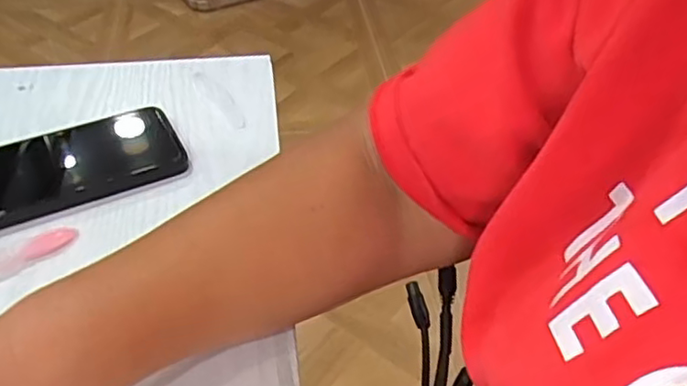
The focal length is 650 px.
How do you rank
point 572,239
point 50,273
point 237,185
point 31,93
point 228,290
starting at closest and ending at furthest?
point 572,239 < point 228,290 < point 237,185 < point 50,273 < point 31,93

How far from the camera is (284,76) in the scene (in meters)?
1.629

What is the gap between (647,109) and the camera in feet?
0.705

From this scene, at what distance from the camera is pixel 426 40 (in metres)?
1.844

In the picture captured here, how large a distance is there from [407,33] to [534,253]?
1.634 meters

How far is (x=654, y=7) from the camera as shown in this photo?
20.3 cm

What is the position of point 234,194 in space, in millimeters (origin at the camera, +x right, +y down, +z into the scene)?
(-55, 1, 320)

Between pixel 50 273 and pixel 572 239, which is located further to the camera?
pixel 50 273

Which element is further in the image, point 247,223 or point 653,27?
point 247,223

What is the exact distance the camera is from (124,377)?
0.279 m

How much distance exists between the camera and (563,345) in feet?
0.697

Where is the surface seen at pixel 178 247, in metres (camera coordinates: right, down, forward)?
(-0.076, 0.025, 0.295)

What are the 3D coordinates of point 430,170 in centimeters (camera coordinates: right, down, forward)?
(3.9, -1.0, 29.6)

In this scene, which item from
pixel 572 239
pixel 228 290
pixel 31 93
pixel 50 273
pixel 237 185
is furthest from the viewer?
pixel 31 93

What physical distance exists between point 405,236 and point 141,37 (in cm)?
179.6

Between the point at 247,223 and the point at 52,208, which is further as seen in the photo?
the point at 52,208

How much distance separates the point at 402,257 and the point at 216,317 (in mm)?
98

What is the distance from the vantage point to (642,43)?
20.7cm

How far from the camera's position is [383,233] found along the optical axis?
0.320m

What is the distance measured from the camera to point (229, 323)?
0.304 metres

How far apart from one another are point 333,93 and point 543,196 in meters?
1.429

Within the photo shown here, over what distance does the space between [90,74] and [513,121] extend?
40.4 cm

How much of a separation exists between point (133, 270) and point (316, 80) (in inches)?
55.86
